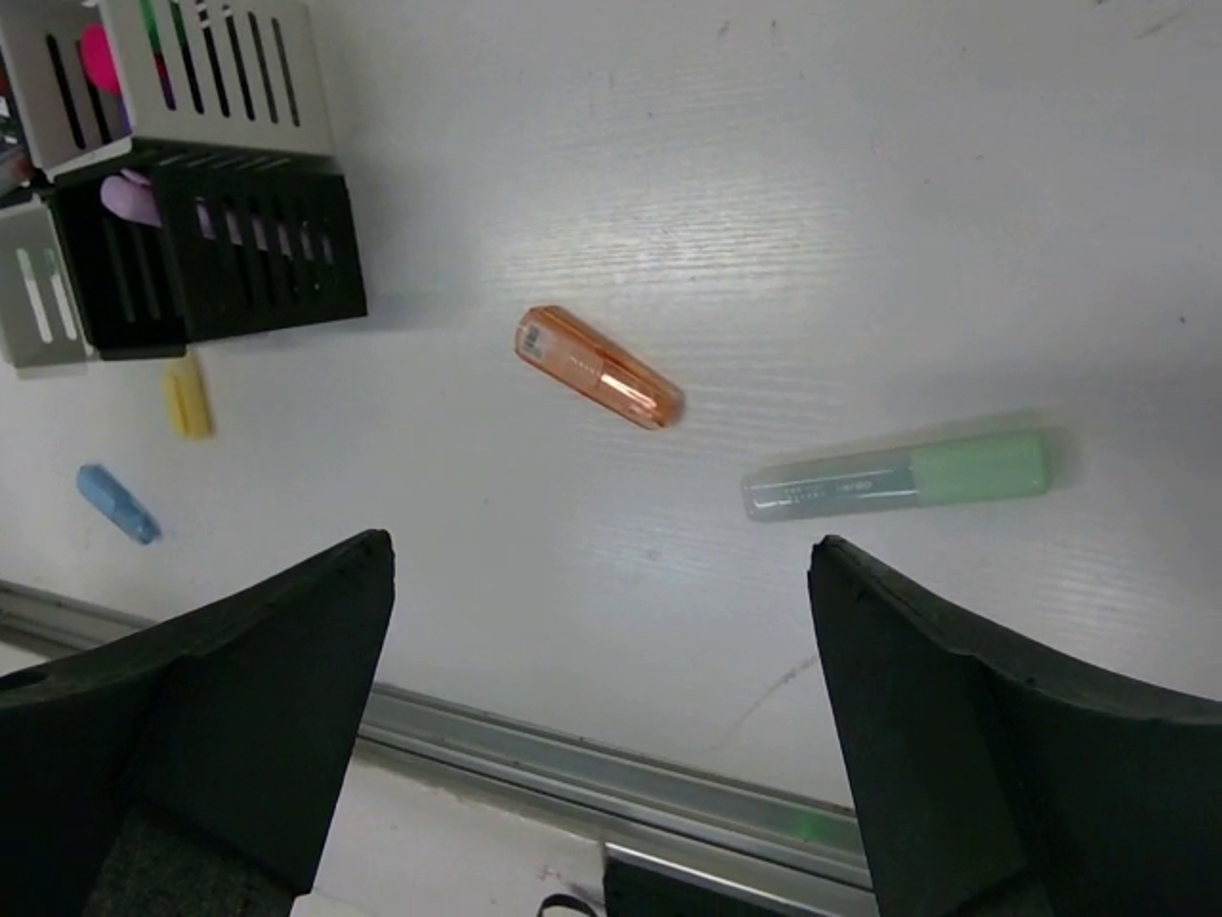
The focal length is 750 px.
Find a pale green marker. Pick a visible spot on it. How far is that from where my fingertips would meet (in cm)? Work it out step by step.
Where the fingertips would meet: pixel (598, 549), depth ≈ 14.9 cm
Pale green marker: pixel (1003, 467), depth ≈ 27.0 cm
Ahead = object depth - fingertip depth = 27.0 - 14.9 = 12.1 cm
Right of the fingertips ≈ 14.2 cm
Down from the fingertips ≈ -1.4 cm
Total distance = √(ahead² + right² + down²) = √(12.1² + 14.2² + (-1.4)²) = 18.7 cm
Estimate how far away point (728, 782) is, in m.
0.386
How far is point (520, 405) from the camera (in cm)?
38.3
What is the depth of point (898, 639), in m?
0.100
